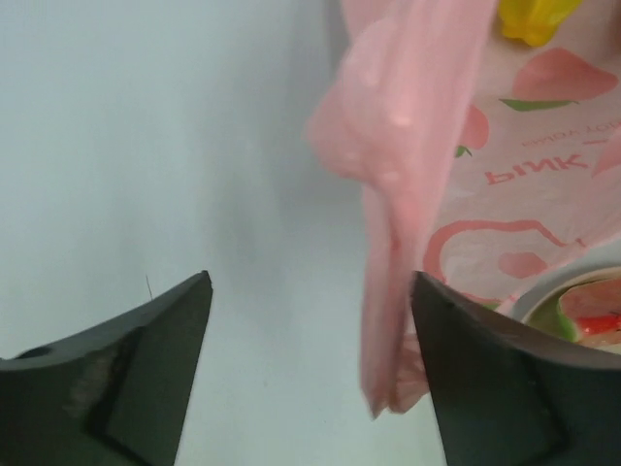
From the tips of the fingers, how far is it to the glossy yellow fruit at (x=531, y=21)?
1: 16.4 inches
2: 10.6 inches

2

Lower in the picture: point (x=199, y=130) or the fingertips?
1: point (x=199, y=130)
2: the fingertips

2

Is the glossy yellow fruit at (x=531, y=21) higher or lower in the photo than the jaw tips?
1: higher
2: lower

1

